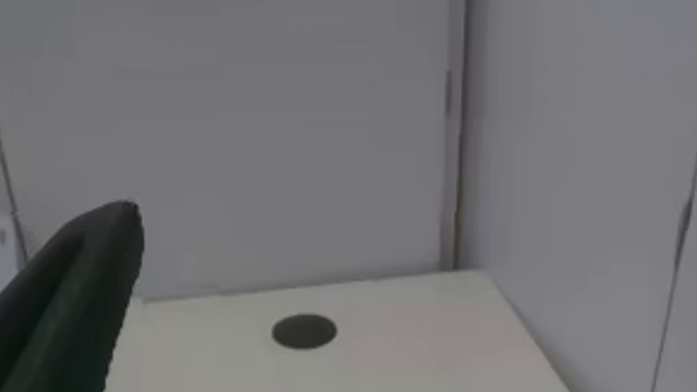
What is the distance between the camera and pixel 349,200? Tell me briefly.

Maybe 77 cm.

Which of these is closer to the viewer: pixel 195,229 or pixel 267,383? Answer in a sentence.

I'd say pixel 267,383.

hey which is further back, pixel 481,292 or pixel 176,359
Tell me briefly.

Farther: pixel 481,292

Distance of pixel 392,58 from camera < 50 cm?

No

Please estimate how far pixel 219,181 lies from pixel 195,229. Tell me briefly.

Around 5 cm, point to point.

